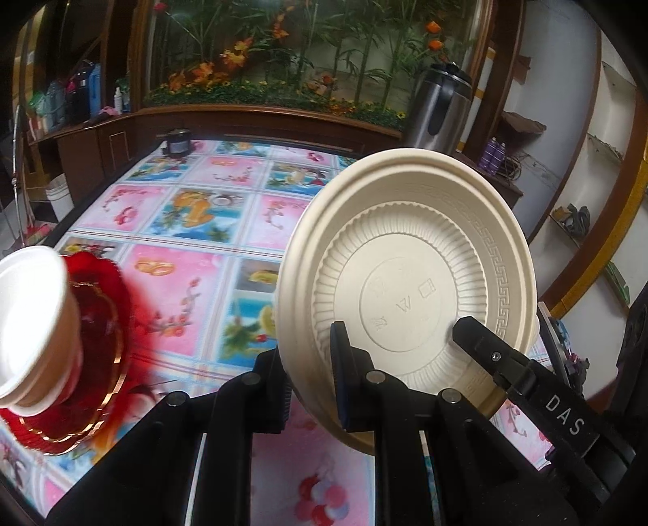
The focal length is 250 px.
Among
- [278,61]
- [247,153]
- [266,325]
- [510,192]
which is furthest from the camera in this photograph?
[510,192]

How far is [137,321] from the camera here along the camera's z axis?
19.6 centimetres

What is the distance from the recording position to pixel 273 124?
1.104 metres

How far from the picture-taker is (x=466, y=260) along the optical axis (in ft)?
0.460

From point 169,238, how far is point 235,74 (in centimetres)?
117.0

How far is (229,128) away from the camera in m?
1.097

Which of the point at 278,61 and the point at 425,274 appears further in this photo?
the point at 278,61

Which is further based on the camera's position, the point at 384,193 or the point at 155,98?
the point at 155,98

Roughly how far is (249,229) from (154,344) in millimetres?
190

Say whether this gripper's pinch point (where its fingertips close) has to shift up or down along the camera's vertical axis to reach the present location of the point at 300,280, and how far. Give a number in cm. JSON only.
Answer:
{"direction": "up", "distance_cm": 2.9}

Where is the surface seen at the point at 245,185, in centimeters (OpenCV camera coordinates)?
(-11.3, -13.7, 40.3)

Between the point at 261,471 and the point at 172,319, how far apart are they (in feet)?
0.517

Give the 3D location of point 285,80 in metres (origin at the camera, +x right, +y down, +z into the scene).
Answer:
(-0.131, -0.944, 1.018)

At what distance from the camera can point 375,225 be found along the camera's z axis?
0.455 ft

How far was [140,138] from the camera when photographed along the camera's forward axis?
105.0cm

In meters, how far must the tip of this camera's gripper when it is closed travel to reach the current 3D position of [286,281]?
0.050

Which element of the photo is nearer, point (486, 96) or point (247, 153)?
point (247, 153)

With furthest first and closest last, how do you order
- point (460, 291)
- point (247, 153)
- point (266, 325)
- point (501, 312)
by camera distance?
point (247, 153)
point (266, 325)
point (460, 291)
point (501, 312)

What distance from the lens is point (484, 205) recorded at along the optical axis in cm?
11.4

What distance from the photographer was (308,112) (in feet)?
3.546

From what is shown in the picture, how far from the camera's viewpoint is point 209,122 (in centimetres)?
106.2

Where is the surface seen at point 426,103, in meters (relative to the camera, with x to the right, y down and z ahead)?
(0.227, -0.318, 0.378)

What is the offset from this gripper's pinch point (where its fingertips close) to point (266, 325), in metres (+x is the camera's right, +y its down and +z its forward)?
(-0.042, 0.021, 0.097)

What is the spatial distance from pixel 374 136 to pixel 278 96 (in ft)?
1.783

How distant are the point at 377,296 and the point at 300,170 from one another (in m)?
0.413

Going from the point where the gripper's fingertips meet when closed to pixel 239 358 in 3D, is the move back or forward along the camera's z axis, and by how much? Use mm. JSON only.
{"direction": "forward", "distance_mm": 68}

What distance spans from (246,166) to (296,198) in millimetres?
153
